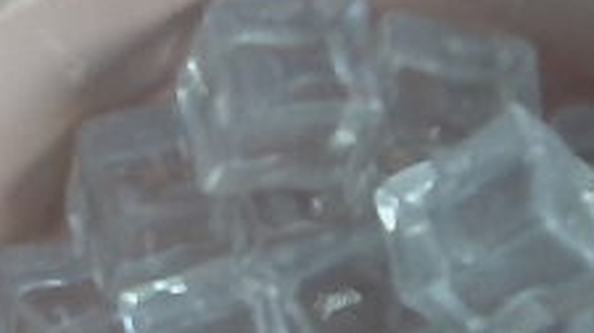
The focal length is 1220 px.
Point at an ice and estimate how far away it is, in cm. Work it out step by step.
Position in the image: (500, 223)
Endpoints: (460, 144), (543, 327)
Size in the image = sqrt((543 - 460)**2 + (327 - 144)**2) = 201 px
Actual size ~ 2.7 cm
Depth = focal length * actual size / size in the image = 1220 * 2.7 / 201 = 16.4 cm
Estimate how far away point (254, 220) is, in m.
0.172
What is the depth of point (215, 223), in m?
0.173
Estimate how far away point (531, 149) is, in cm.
16.0
